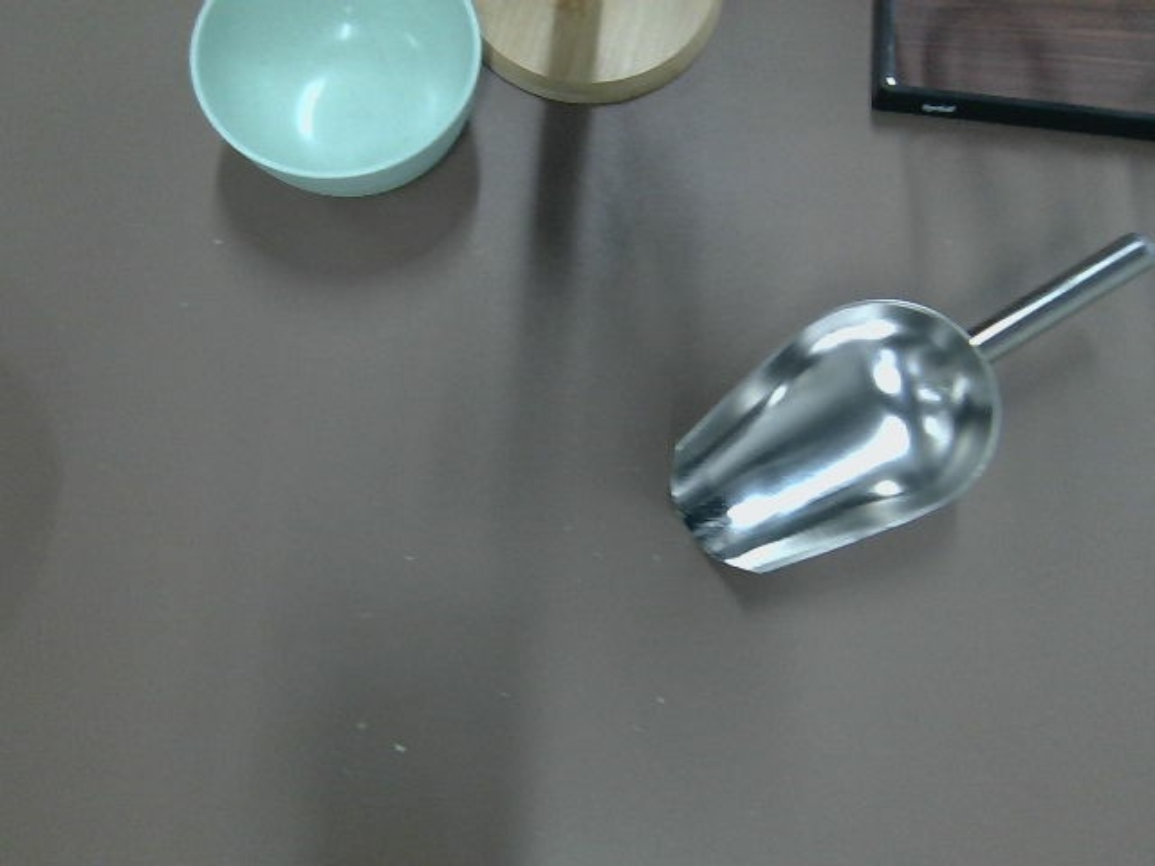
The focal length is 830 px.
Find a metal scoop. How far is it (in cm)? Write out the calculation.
Location: (847, 433)
Endpoints: (877, 301), (969, 485)
Span in the image = √((969 − 877)² + (485 − 301)²) = 206 px
True span ≈ 9.2 cm
Distance = focal length × true span ÷ span in the image = 830 × 9.2 ÷ 206 = 37.1 cm
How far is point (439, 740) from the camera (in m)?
0.37
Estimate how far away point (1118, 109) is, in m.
0.43
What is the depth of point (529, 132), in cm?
43.8
